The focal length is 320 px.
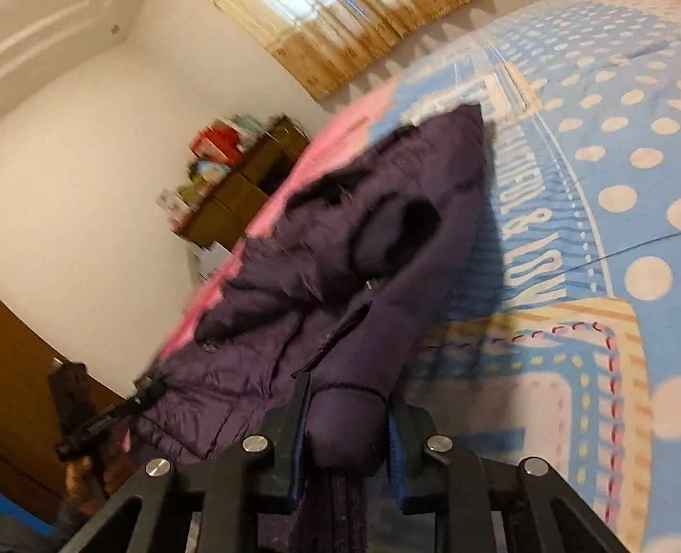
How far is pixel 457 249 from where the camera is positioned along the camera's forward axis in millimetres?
179

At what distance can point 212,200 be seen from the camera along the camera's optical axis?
1729mm

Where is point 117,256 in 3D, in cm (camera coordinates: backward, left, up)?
(-169.1, 139.9, 14.8)

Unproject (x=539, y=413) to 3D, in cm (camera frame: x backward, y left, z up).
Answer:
(-12.5, -9.7, -6.5)

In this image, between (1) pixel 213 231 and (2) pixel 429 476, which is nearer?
(2) pixel 429 476

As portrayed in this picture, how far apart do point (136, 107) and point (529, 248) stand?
9.258 ft

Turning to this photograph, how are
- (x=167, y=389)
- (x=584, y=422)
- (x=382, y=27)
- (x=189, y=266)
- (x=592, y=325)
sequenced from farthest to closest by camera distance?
(x=189, y=266) → (x=382, y=27) → (x=167, y=389) → (x=592, y=325) → (x=584, y=422)

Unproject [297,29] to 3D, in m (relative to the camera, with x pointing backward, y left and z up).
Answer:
(-1.724, 0.292, 1.688)

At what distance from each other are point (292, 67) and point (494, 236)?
7.595 ft

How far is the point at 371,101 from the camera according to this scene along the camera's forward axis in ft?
3.435

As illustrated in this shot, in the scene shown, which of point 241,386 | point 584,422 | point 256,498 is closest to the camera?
point 256,498

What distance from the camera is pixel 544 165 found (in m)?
0.231

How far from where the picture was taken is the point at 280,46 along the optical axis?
1846 millimetres

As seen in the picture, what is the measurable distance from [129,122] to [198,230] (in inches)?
44.66

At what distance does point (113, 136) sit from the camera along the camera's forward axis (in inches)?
70.36

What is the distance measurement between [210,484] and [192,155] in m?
2.659

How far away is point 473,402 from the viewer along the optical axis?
156 millimetres

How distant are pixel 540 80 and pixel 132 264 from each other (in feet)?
7.047

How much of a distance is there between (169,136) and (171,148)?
123 millimetres

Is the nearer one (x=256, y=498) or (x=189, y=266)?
(x=256, y=498)

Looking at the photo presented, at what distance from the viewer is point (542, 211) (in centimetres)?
20.4

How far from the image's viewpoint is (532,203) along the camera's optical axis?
0.712 feet
